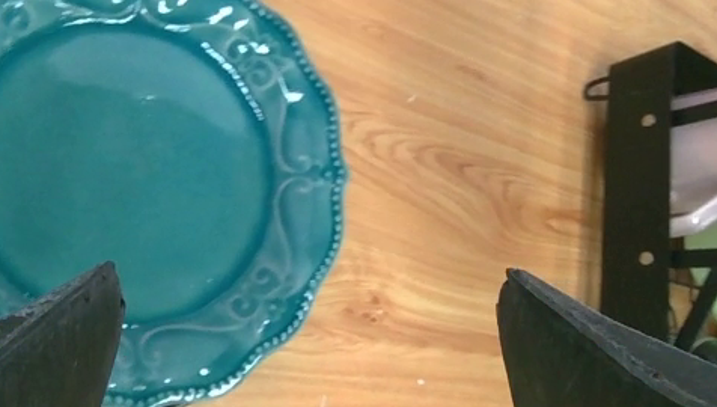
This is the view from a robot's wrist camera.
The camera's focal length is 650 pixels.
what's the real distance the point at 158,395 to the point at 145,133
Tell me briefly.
Between the point at 158,395 and the point at 145,133, the distance is 115 millimetres.
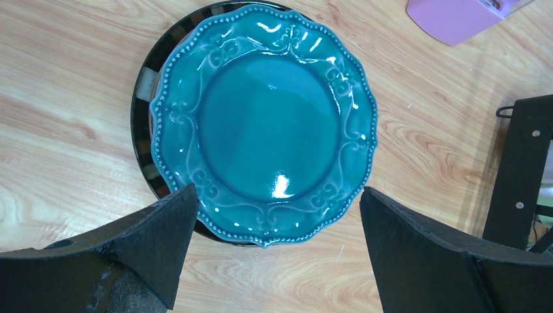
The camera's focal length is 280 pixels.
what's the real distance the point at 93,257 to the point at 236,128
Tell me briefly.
Between the point at 93,257 and the point at 236,128, the distance is 187 millimetres.
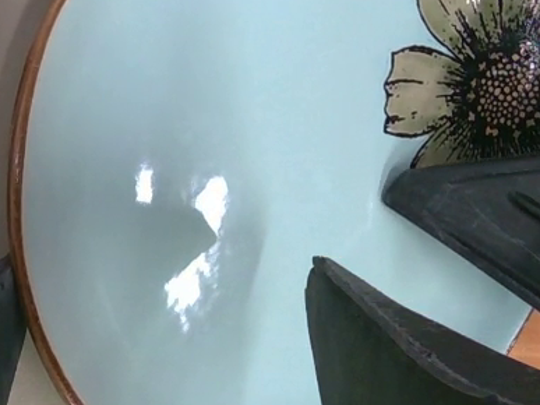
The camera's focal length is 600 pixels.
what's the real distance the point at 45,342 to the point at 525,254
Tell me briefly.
Between the point at 45,342 and the point at 525,254, the distance is 144 millimetres.
